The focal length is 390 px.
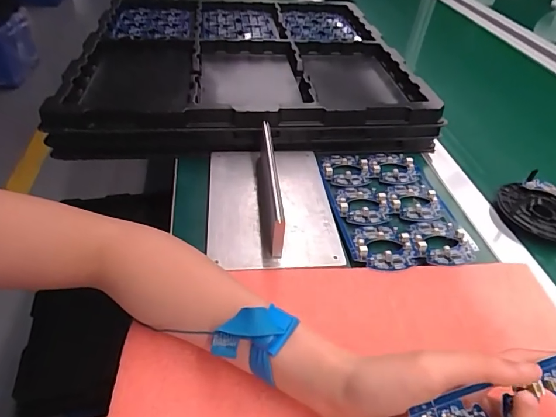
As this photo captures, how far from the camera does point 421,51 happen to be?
1.325m

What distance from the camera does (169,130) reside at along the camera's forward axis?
498mm

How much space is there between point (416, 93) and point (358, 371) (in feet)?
1.538

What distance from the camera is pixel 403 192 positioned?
0.488 m

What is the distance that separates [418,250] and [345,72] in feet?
1.292

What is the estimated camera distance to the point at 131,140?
0.498 meters

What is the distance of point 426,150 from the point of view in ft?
1.871

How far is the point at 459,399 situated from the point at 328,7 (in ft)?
2.679

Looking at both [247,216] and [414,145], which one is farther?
[414,145]

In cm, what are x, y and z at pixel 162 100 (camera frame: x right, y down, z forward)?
(-17.3, -16.2, 58.4)

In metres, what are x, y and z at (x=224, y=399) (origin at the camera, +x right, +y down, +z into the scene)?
(-0.040, 0.141, 0.294)

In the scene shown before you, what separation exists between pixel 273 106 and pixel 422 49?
103.5cm

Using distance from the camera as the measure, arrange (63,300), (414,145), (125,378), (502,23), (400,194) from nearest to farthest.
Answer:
(125,378) → (400,194) → (414,145) → (63,300) → (502,23)

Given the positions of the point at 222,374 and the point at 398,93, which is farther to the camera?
the point at 398,93

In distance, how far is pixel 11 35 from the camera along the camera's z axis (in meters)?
1.867

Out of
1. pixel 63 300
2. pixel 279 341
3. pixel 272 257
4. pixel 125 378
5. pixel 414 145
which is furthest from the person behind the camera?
pixel 63 300

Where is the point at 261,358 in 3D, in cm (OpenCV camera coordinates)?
(-1.1, 10.0, 26.7)

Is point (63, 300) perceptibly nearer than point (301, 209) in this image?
No

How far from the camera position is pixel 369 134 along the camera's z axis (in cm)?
54.0

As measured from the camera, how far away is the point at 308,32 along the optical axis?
0.757 metres

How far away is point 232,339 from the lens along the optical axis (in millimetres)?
277

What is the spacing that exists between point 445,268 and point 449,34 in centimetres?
110.1

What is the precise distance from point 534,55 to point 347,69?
641mm
